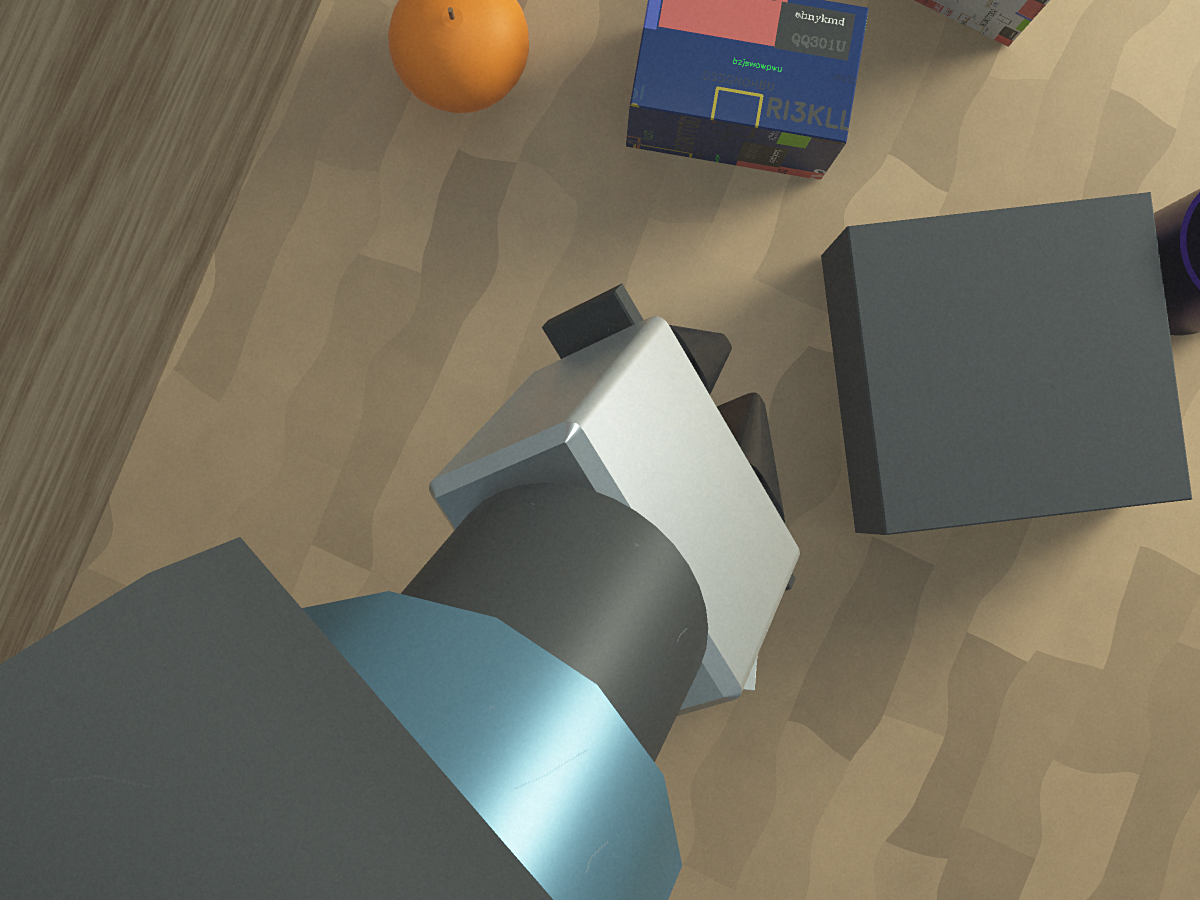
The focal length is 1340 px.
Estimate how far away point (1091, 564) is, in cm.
71.6
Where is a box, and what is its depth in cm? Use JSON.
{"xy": [1004, 365], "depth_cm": 64.5}
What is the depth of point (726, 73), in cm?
65.2
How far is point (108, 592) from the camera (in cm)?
71.2
